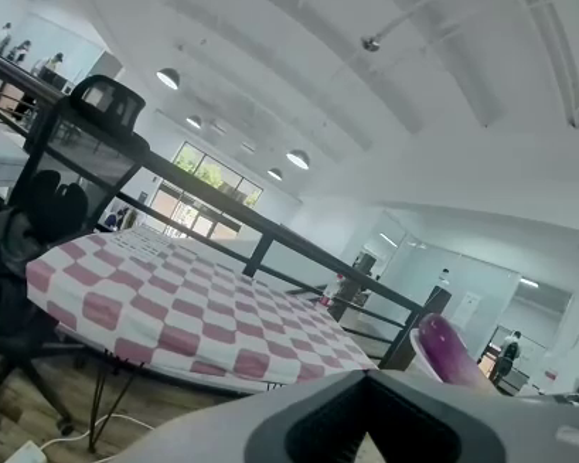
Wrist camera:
In this picture, how far from the camera is the spot at (477, 282)? (in metres) 2.81 meters
Give a pixel on the eggplant, and its distance along the optical axis in metres. (446, 346), 0.17 meters
